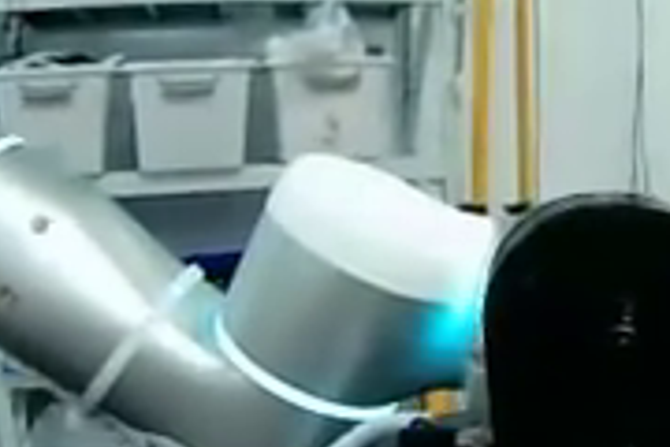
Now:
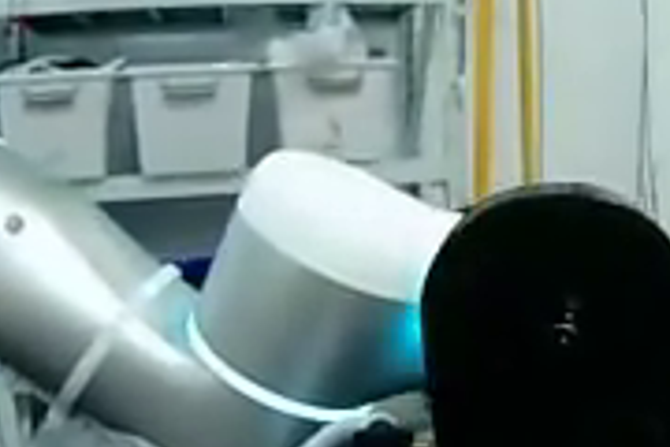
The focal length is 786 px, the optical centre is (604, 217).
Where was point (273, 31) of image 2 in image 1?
[271, 28]
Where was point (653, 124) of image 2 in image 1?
[646, 124]
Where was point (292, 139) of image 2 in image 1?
[291, 136]
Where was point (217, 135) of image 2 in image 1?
[215, 132]
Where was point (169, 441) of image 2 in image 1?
[195, 440]
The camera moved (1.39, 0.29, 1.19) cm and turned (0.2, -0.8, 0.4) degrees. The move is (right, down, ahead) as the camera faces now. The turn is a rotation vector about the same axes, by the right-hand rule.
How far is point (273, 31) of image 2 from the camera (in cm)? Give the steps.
Same point in image 1: (271, 28)
Lens distortion: too large to triangulate
Depth ≈ 173.0 cm
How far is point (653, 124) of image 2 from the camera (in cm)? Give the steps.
Same point in image 1: (646, 124)
Lens distortion: small
Without the rotation = (646, 124) rotated by (-0.2, 0.8, -0.4) degrees = (656, 126)
Parallax in x = 656 − 653 = 3 px, too small to triangulate
Depth ≈ 247.5 cm
